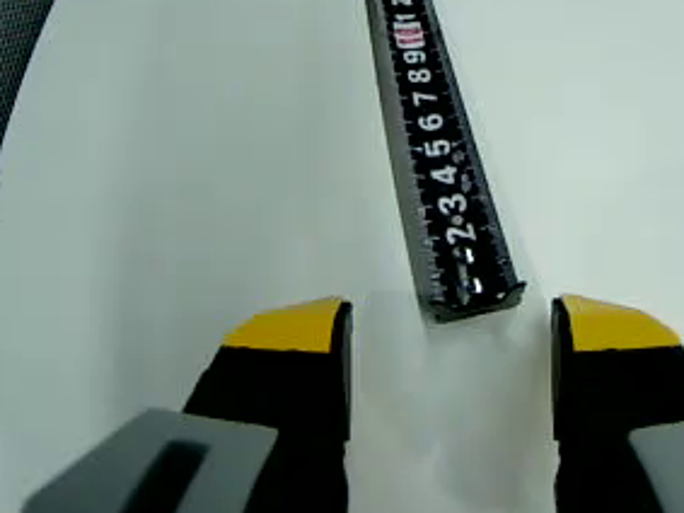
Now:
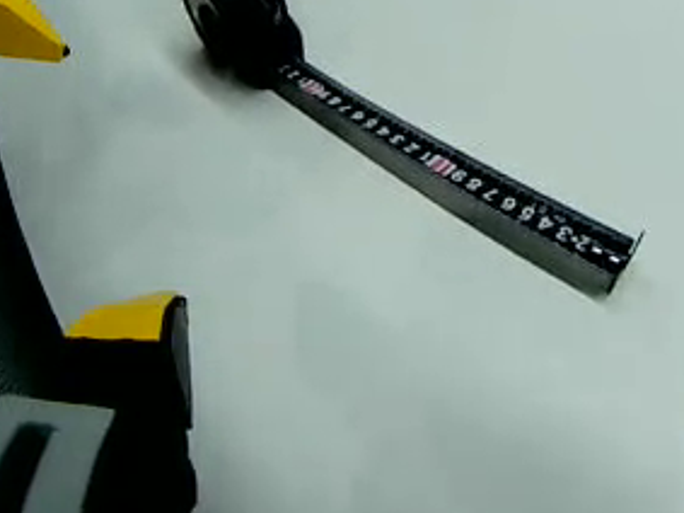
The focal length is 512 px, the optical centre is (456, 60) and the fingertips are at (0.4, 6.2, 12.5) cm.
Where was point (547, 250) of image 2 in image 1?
[413, 214]
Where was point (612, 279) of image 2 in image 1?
[454, 313]
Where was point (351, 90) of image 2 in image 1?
out of view
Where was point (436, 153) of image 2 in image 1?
[419, 20]
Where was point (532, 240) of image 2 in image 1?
[410, 189]
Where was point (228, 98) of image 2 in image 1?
out of view
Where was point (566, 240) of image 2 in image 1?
[445, 215]
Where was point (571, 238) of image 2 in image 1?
[454, 216]
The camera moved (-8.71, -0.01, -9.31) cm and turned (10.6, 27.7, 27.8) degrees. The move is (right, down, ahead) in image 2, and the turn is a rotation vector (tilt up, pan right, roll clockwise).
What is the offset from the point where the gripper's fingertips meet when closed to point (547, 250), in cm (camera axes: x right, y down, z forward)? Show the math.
In image 1: (413, 214)
Lens distortion: small
With the camera's turn undone = (413, 214) rotated by (-10.6, -27.7, -27.8) degrees = (255, 424)
Shift in x = 255 - 547 = -292 px
Pixels from centre = 255 - 456 = -201 px
Depth = (focal length * move right - pixels from centre * move ahead) / shift = (512 * (-8.71) - (-201) * (-9.31)) / (-292) = (-4459.52 - 1871.31) / (-292) = -6330.83 / (-292) = 21.7 cm
Right of the camera ~ 4.1 cm
Down from the camera ~ 8.6 cm
From the fingertips = (right, down, depth) - fingertips = (4.1, 8.6, 21.7) - (0.4, 6.2, 12.5) = (3.7, 2.4, 9.2) cm
Between the fingers? no
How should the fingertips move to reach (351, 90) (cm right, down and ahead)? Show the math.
In image 1: out of view, so can't triangulate
Depth by eye ~ 29.5 cm
Right of the camera = (x - centre x) * depth / focal length = (351 - 456) * 29.5 / 512 = -6.0 cm
Down from the camera = (y - centre y) * depth / focal length = (90 - 60) * 29.5 / 512 = 1.7 cm
From the fingertips = (right, down, depth) - fingertips = (-6.0, 1.7, 29.5) - (0.4, 6.2, 12.5) = (-6.4, -4.5, 17.0) cm
Between the fingers? no
